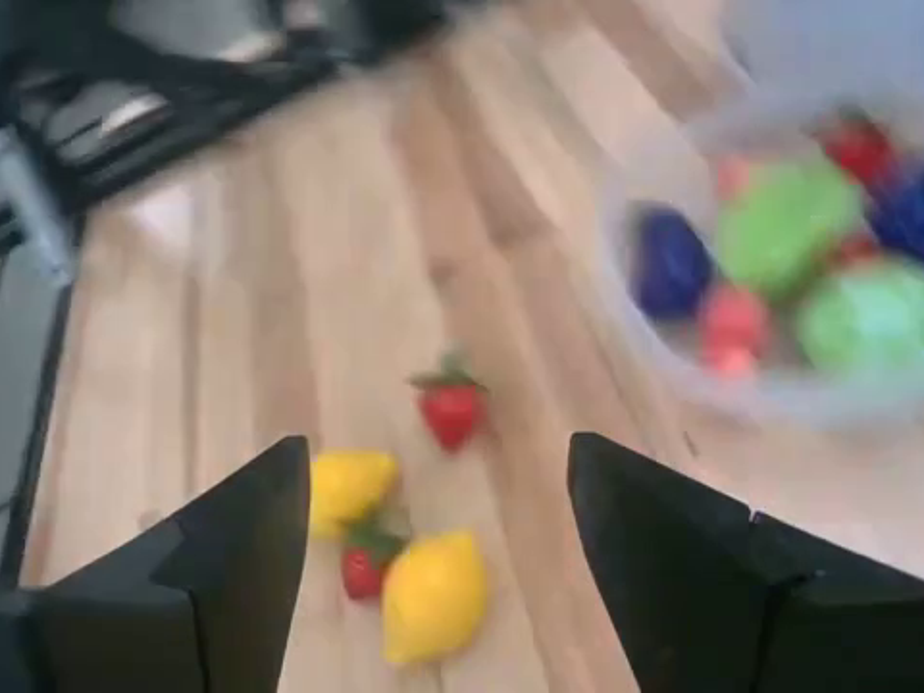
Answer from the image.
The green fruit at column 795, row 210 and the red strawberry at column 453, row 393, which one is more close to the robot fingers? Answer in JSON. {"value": "red strawberry"}
